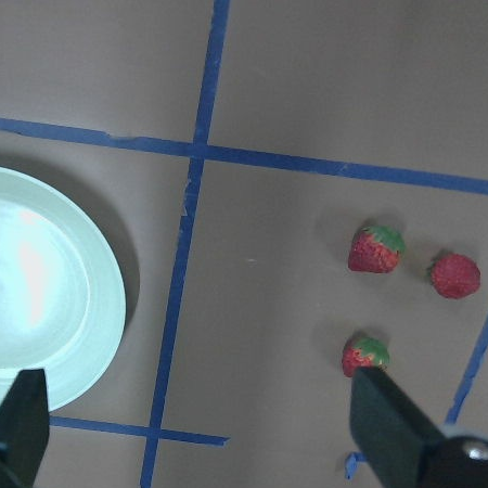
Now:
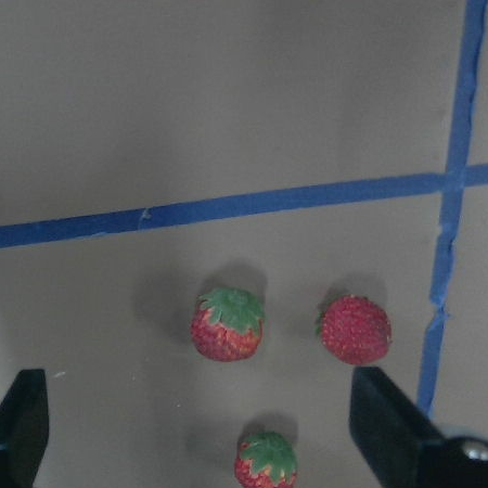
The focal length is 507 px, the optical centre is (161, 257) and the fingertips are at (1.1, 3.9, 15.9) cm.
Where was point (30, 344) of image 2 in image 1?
[241, 234]
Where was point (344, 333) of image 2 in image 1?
[451, 273]
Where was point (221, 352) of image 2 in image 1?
[375, 262]
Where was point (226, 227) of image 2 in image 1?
[391, 187]
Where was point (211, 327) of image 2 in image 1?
[373, 243]
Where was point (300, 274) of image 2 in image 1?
[427, 232]
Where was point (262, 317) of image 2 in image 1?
[403, 248]
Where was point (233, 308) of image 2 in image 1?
[390, 235]
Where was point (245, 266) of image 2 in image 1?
[395, 217]
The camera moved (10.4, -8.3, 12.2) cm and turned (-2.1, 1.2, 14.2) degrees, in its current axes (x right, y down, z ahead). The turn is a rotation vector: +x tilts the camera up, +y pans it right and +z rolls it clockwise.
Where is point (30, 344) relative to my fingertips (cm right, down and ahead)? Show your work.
Same point in image 1: (241, 234)
Lens distortion: small
With the camera's turn undone = (241, 234) rotated by (2.1, -1.2, -14.2) degrees = (220, 198)
Parallax in x = 220 - 30 = 190 px
Pixels from centre = 220 - 161 = 59 px
Depth = (focal length * move right - pixels from centre * move ahead) / parallax = (507 * 10.4 - 59 * 12.2) / 190 = (5272.8 - 719.8) / 190 = 4553 / 190 = 24.0 cm
Right of the camera = (x - centre x) * depth / focal length = (30 - 161) * 24.0 / 507 = -6.2 cm
Down from the camera = (y - centre y) * depth / focal length = (344 - 257) * 24.0 / 507 = 4.1 cm
Offset = (right, down, depth) - fingertips = (-6.2, 4.1, 24.0) - (1.1, 3.9, 15.9) = (-7.3, 0.2, 8.1) cm
Between the fingers? no
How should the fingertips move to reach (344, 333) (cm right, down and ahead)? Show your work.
Same point in image 1: (451, 273)
Lens distortion: small
With the camera's turn undone = (451, 273) rotated by (2.1, -1.2, -14.2) degrees = (431, 185)
Parallax in y = 185 - 333 = -148 px
Pixels from centre = 185 - 257 = -72 px
Depth = (focal length * move down - pixels from centre * move ahead) / parallax = (507 * (-8.3) - (-72) * 12.2) / (-148) = (-4208.1 - (-878.4)) / (-148) = -3329.7 / (-148) = 22.5 cm
Right of the camera = (x - centre x) * depth / focal length = (344 - 161) * 22.5 / 507 = 8.1 cm
Down from the camera = (y - centre y) * depth / focal length = (333 - 257) * 22.5 / 507 = 3.4 cm
Offset = (right, down, depth) - fingertips = (8.1, 3.4, 22.5) - (1.1, 3.9, 15.9) = (7.0, -0.5, 6.6) cm
Between the fingers? no
